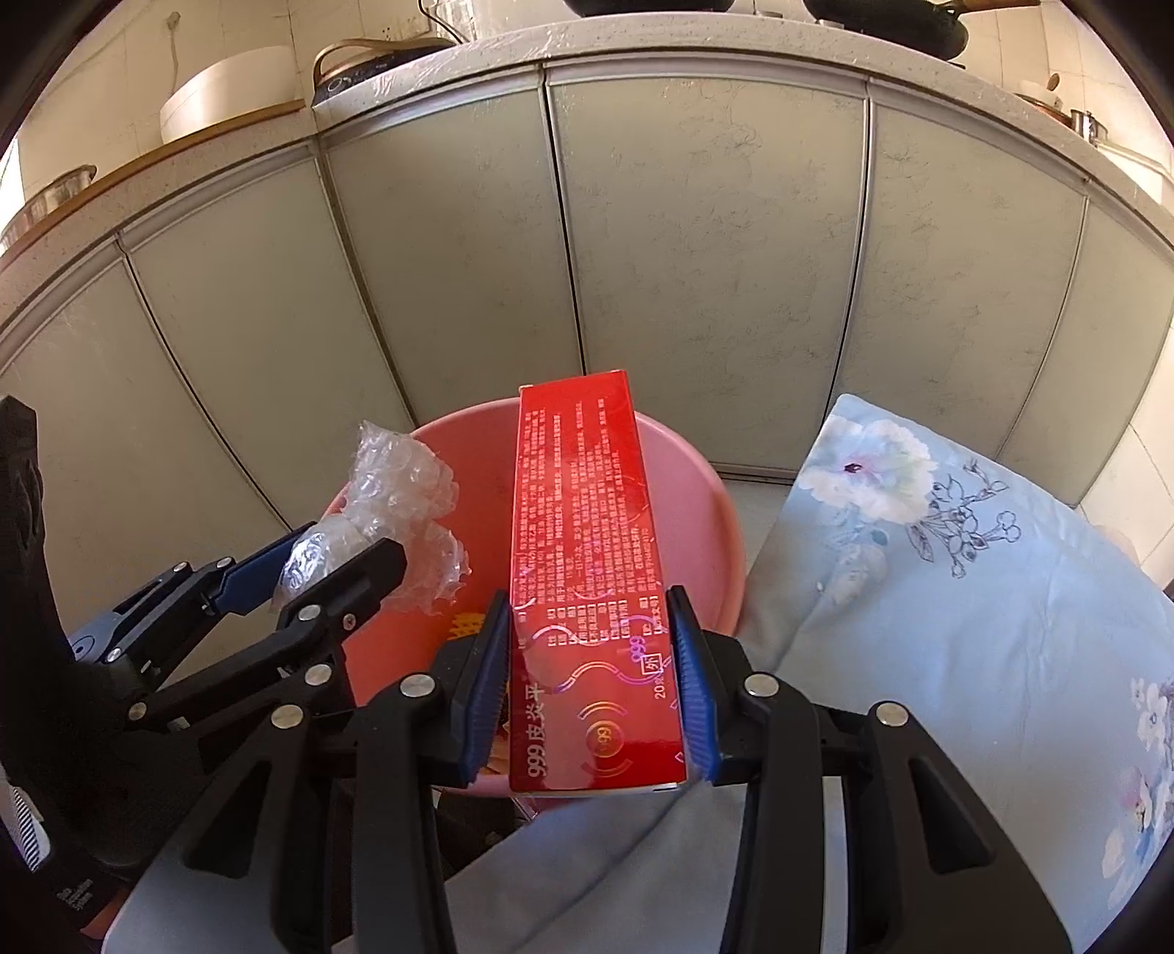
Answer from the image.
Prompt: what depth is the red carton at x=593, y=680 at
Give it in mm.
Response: I'd estimate 97 mm.

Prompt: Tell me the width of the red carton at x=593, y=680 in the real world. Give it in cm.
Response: Close to 3.9 cm.

